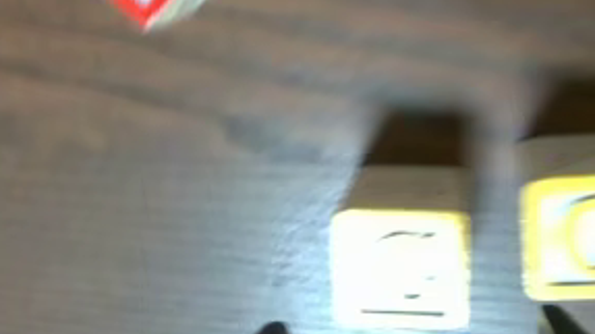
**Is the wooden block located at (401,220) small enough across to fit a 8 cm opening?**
yes

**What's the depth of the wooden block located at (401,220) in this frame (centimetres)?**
15.4 cm

